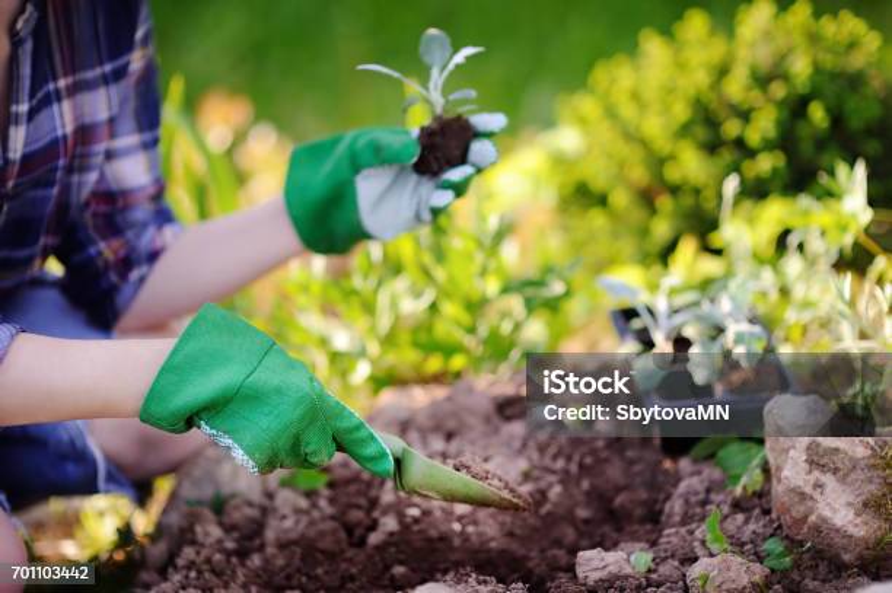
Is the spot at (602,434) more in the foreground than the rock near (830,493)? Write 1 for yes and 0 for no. 0
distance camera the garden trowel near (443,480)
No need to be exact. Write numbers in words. Five feet
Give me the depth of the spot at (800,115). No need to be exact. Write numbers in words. Seven feet
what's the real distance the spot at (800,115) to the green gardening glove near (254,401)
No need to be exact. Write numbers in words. Three feet
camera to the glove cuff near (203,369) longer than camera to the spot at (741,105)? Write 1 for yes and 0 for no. 0
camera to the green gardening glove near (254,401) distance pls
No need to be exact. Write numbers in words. Four feet
